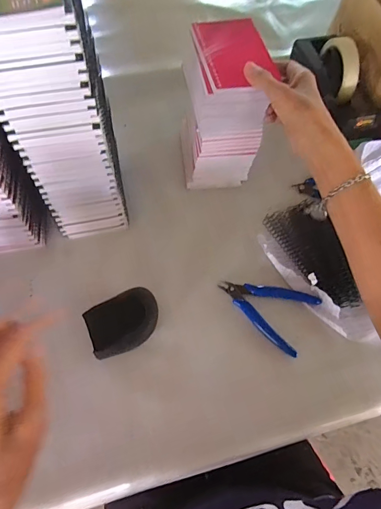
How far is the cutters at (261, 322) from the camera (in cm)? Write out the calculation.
Edge pixels: (218, 285), (297, 356)
True span ≈ 13.5 cm
Span in the image = √((297 - 218)² + (356 - 285)²) = 106 px
Focal length ≈ 360 px
Distance = focal length × true span / span in the image = 360 × 13.5 / 106 = 45.8 cm
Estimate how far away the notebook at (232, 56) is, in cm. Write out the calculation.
Edge pixels: (229, 19), (247, 88)
True span ≈ 8.5 cm
Span in the image = √((247 - 229)² + (88 - 19)²) = 71 px
Distance = focal length × true span / span in the image = 360 × 8.5 / 71 = 43.1 cm
